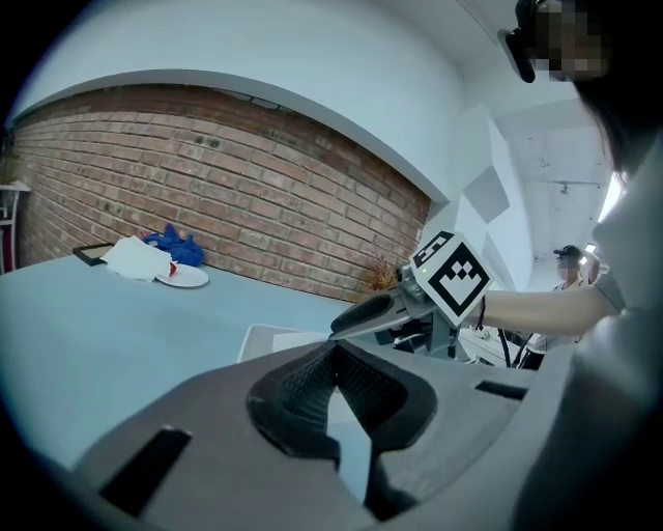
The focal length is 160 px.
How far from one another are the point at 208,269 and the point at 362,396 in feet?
1.996

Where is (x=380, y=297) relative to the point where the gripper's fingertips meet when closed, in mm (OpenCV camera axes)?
(59, -8, 99)

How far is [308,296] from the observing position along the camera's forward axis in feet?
2.018

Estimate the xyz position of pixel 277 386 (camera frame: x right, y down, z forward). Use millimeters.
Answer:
(-22, 49, 52)

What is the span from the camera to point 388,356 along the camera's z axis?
8.2 centimetres

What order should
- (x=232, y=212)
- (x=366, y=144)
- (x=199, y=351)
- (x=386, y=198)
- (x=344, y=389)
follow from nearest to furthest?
(x=344, y=389), (x=199, y=351), (x=232, y=212), (x=366, y=144), (x=386, y=198)

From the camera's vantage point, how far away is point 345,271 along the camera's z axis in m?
0.699

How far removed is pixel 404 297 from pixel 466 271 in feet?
0.241

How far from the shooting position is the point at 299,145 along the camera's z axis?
52.7 centimetres

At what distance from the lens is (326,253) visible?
0.653m

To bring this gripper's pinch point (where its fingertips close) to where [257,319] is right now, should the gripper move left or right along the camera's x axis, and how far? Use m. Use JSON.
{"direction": "left", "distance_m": 0.176}

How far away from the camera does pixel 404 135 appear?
52.1 cm

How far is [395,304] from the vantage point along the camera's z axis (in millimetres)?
176

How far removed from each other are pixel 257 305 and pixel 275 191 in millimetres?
411

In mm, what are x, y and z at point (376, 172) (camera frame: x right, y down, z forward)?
(206, -431, 659)

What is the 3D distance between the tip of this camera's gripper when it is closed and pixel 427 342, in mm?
113

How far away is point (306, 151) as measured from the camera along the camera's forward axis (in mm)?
541

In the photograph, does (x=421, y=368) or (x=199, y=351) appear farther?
(x=199, y=351)

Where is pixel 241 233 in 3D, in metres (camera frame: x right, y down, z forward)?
(-0.333, -0.113, 0.524)

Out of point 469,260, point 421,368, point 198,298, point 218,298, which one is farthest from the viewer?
point 218,298

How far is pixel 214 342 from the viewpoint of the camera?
0.202m

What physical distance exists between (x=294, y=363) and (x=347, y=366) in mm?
37

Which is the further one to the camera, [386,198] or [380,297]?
[386,198]

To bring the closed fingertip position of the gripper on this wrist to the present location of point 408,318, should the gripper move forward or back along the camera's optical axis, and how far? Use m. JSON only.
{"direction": "forward", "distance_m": 0.033}

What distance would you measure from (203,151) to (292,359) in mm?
735

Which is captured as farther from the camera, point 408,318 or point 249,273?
point 249,273

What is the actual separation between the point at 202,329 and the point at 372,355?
0.287m
